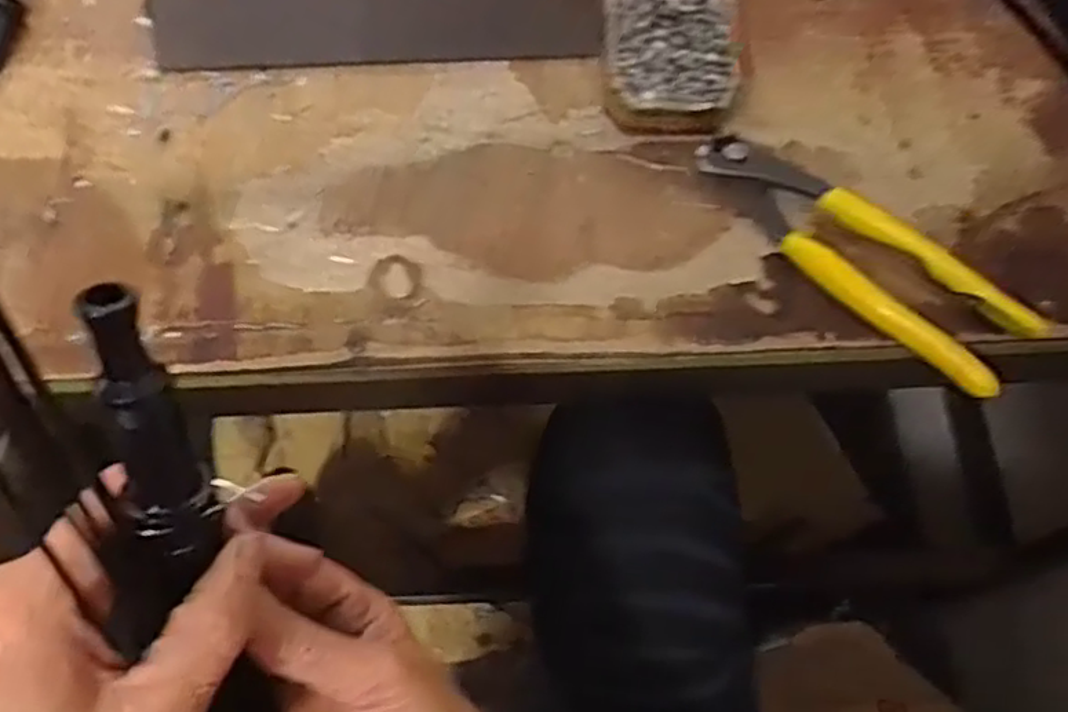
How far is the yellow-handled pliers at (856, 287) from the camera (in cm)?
39.5
